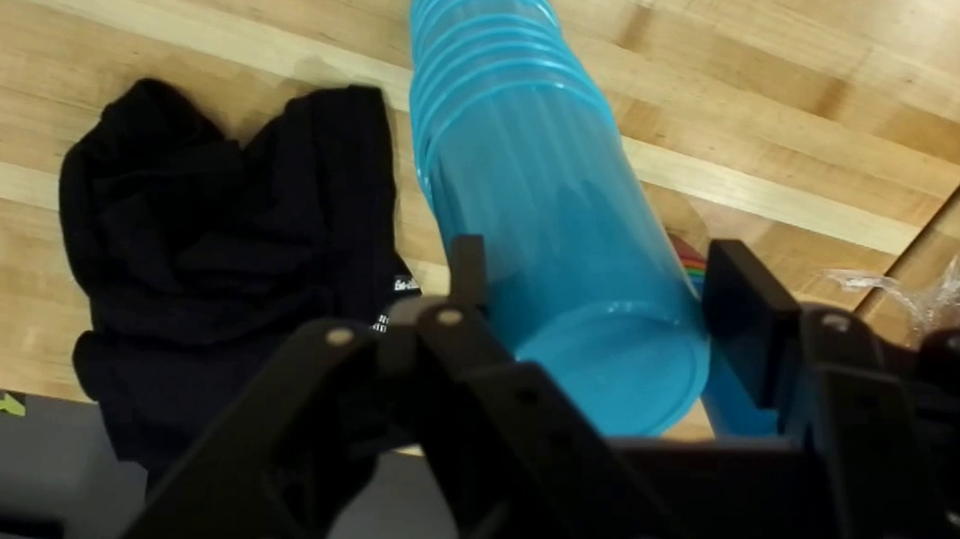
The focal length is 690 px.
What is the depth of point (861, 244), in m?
0.50
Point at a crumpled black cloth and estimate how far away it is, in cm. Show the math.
Location: (250, 235)
Edges: (83, 291), (394, 237)
Apparent size = √((394 − 83)² + (291 − 237)²) = 316 px
Real size ≈ 16.7 cm
Distance = focal length × real size ÷ apparent size = 690 × 16.7 ÷ 316 = 36.5 cm
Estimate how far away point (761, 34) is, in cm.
40.5
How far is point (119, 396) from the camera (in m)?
0.35
